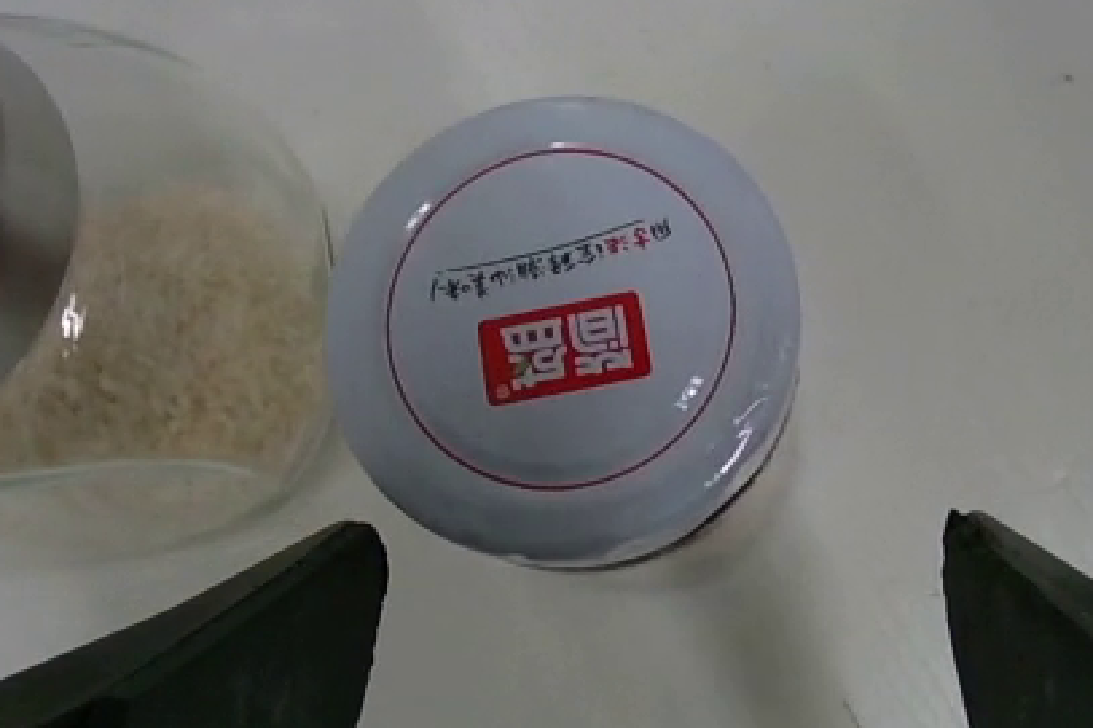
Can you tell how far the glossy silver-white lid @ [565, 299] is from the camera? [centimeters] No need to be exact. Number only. 13
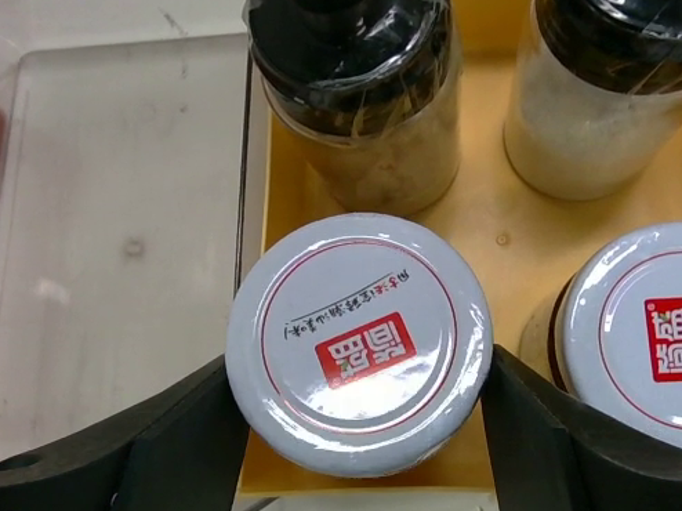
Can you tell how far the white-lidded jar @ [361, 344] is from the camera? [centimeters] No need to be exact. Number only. 12
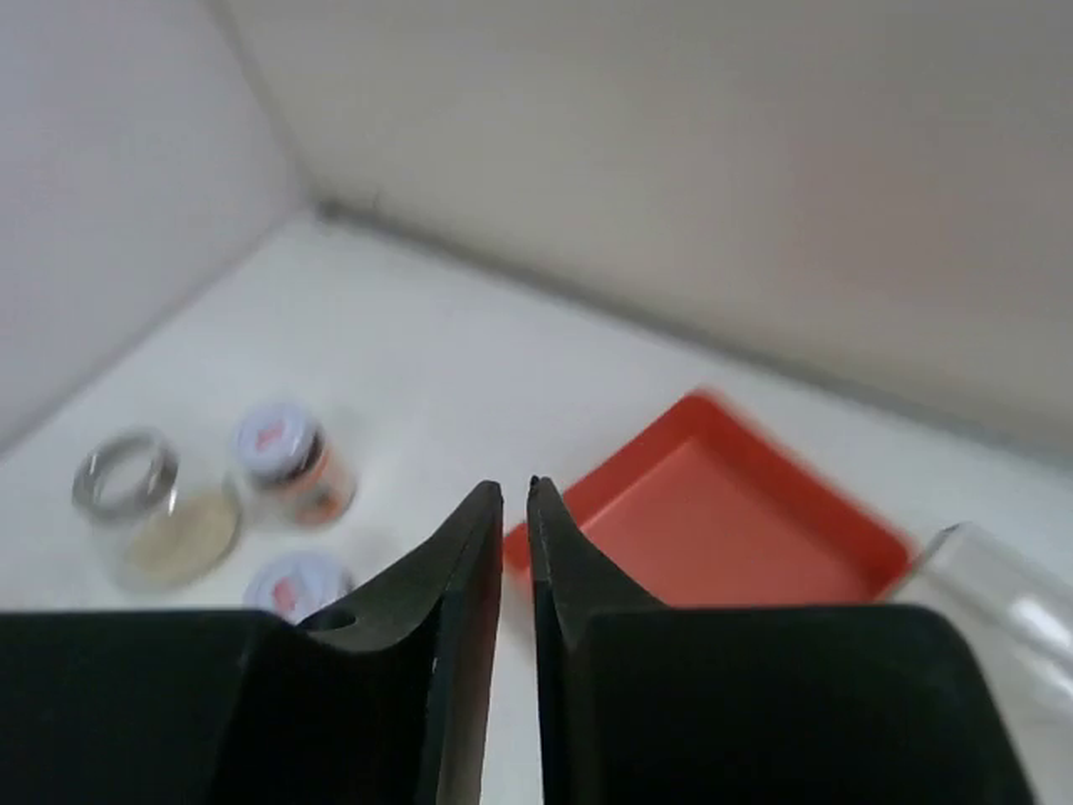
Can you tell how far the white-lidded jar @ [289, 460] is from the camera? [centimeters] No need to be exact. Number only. 47
